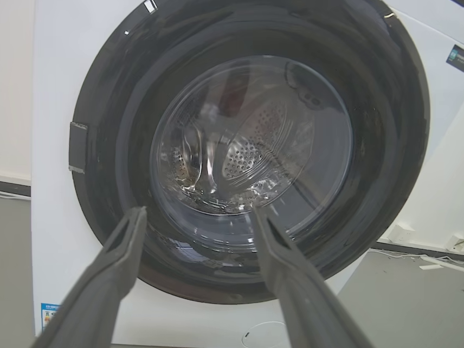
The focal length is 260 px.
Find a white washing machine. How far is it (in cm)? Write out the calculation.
Position in the image: (232, 100)
Edges: (32, 169), (419, 169)
Size in pixels = 419 - 32 = 387 px
True size: about 53.0 cm
Depth = focal length * true size / size in pixels = 260 * 53.0 / 387 = 35.6 cm
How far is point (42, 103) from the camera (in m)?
0.309
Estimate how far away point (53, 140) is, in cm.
32.8
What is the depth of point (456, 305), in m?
0.846
